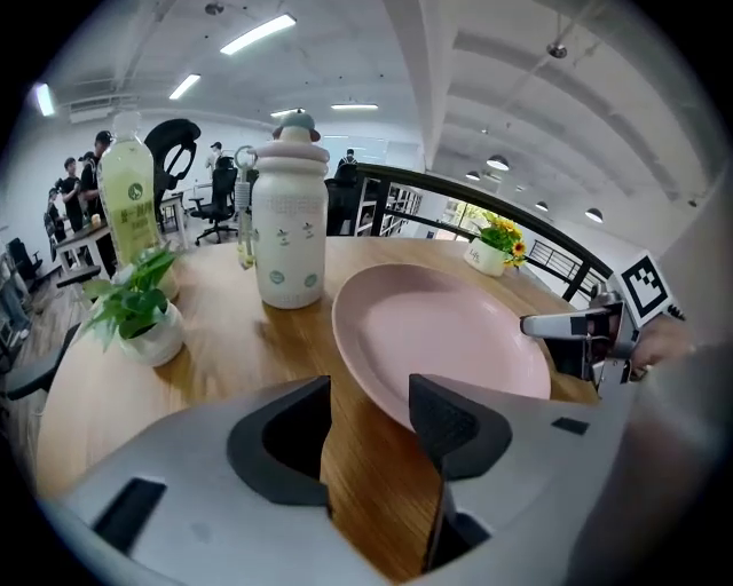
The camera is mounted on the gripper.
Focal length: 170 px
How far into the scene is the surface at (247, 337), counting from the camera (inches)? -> roughly 5.6 inches
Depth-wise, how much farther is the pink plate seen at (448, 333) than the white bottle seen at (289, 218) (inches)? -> roughly 2.8 inches
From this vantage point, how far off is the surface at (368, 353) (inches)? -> roughly 6.2 inches
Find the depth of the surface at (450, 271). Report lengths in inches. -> roughly 15.2 inches
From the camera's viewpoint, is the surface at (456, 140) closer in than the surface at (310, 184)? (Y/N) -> N
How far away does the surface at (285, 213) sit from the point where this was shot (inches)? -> roughly 5.0 inches
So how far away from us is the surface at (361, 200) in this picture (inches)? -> roughly 39.3 inches
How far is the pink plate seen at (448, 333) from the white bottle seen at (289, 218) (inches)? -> roughly 8.4 inches
